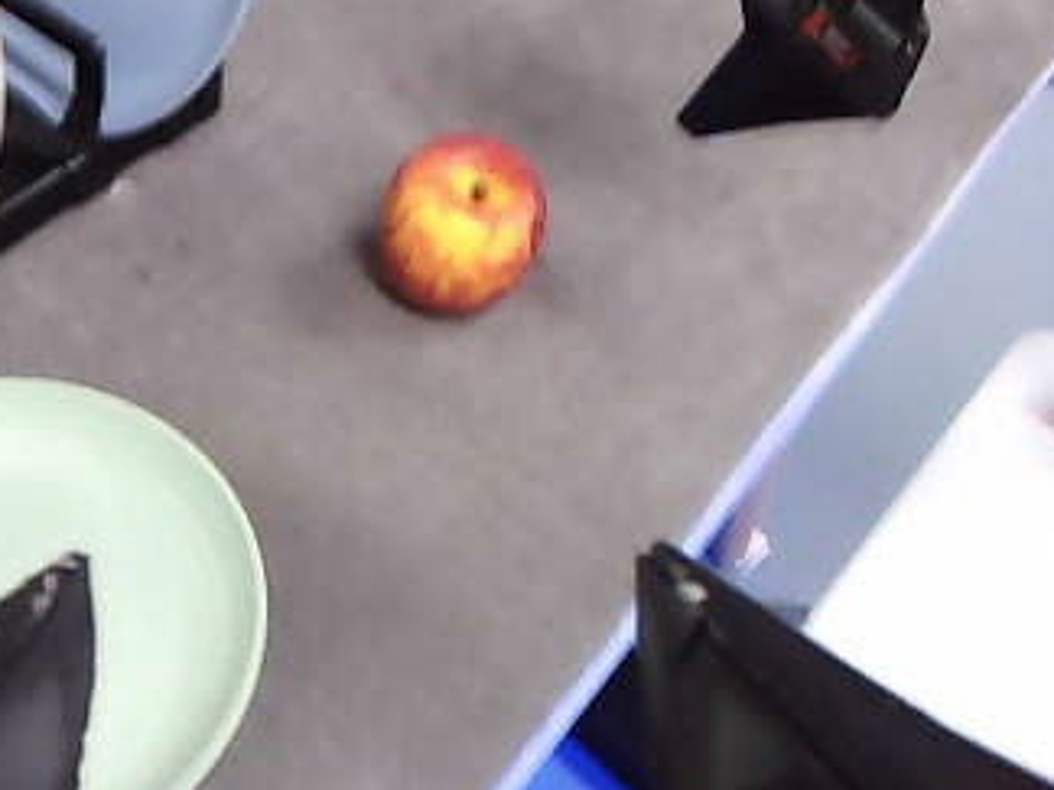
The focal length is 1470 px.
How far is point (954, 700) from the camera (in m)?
0.560
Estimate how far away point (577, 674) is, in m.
0.553
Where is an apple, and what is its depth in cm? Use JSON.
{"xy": [463, 209], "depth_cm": 62.7}
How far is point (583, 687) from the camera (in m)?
0.552
